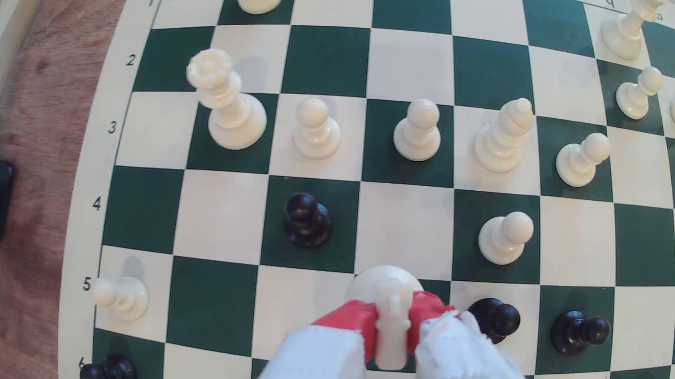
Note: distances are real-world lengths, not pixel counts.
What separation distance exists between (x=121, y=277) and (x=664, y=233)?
241 mm

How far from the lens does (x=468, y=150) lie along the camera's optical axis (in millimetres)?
204

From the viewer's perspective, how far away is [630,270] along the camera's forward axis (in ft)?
0.61

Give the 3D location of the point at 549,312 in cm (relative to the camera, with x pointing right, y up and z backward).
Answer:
(8.4, -4.9, -18.4)

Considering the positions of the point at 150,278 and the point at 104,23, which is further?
the point at 104,23

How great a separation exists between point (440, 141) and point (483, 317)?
0.07 metres

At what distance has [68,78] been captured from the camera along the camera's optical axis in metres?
0.23

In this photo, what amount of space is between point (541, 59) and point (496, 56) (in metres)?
0.02

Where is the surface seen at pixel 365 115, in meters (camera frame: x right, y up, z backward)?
(0.011, 0.031, -0.210)

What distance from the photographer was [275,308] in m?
0.19

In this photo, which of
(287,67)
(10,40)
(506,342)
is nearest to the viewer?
(506,342)

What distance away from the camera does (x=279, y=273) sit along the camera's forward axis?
19.4 cm

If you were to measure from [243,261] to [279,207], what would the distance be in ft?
0.09

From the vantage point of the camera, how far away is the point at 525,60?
0.21 metres

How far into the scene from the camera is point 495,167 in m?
0.20

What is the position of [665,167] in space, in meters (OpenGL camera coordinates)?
(0.155, 0.012, -0.198)

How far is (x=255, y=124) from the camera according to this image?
0.20 metres

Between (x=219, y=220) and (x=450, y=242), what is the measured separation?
9.1cm

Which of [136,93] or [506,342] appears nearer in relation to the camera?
[506,342]

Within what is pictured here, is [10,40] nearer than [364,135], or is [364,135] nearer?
[364,135]

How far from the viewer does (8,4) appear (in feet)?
0.87

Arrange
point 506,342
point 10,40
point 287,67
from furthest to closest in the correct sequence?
point 10,40
point 287,67
point 506,342

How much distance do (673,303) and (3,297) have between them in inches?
12.70
